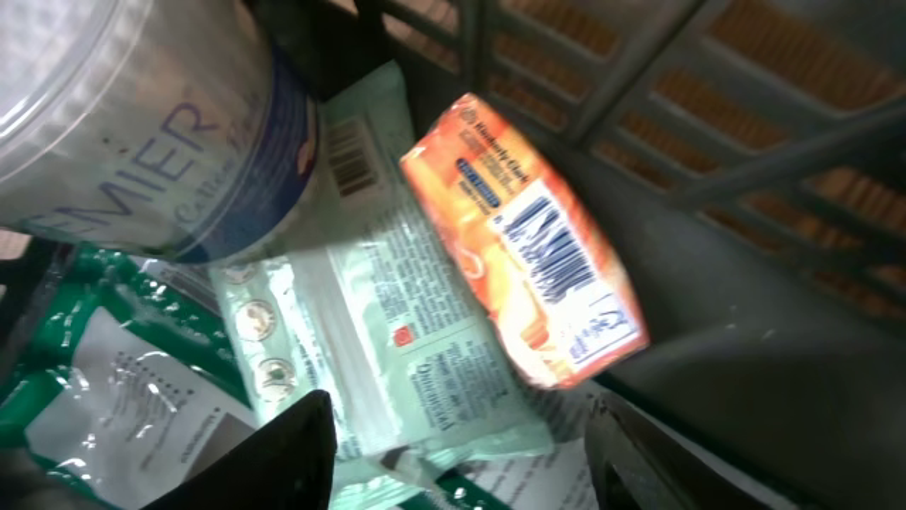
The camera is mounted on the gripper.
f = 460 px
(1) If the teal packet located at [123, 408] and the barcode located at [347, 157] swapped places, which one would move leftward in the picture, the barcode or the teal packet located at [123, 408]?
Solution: the barcode
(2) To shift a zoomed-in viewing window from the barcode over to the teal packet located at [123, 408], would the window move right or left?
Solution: left
